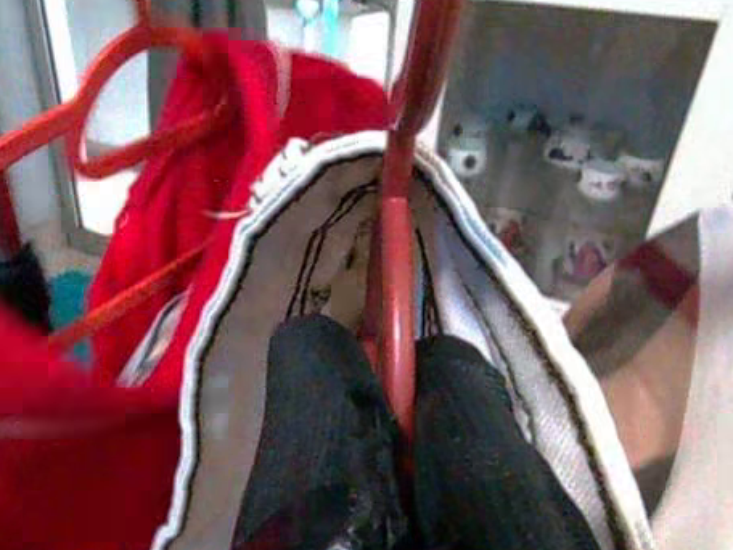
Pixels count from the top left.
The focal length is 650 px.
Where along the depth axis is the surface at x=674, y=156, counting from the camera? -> Estimated at 67.7 cm.
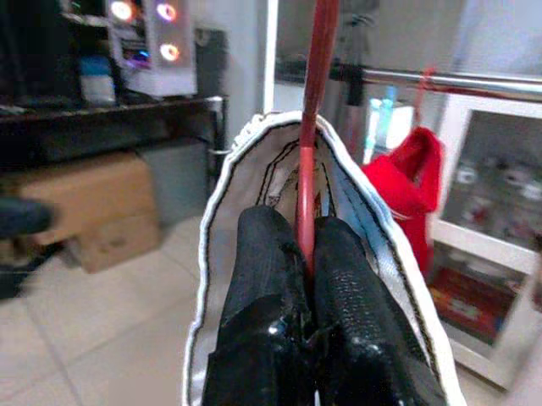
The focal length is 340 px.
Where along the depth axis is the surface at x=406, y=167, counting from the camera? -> Estimated at 46.3 cm.
